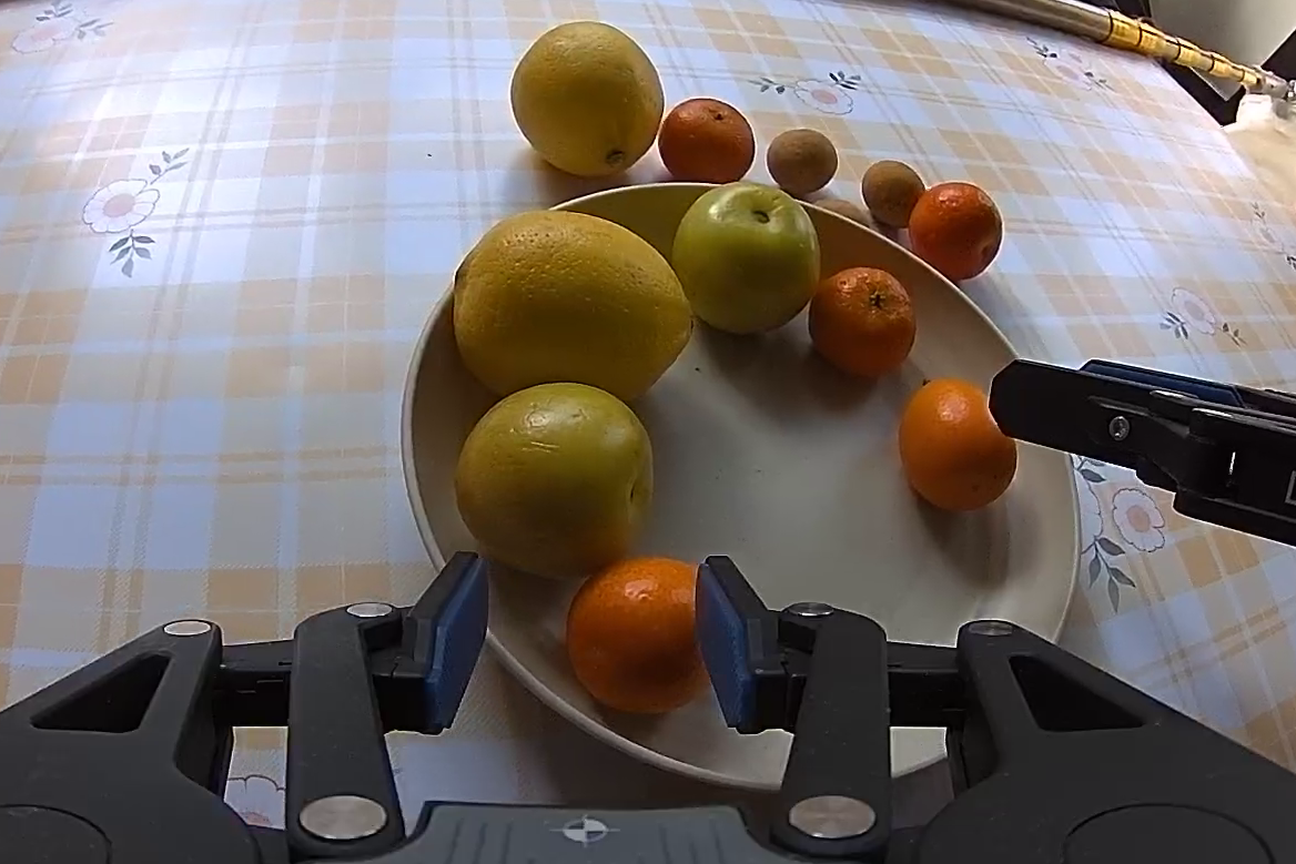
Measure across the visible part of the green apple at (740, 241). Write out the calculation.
True size ≈ 4.6 cm
Edges: (717, 188), (778, 326)
Size in the image = √((778 − 717)² + (326 − 188)²) = 151 px
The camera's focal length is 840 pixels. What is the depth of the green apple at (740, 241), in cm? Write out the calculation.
Distance from the camera = focal length × true size / size in the image = 840 × 4.6 / 151 = 25.6 cm
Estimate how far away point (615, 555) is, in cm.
18.8
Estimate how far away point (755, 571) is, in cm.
21.7
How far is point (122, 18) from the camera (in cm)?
35.8
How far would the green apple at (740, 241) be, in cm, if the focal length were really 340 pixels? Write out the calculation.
Distance from the camera = focal length × true size / size in the image = 340 × 4.6 / 151 = 10.4 cm
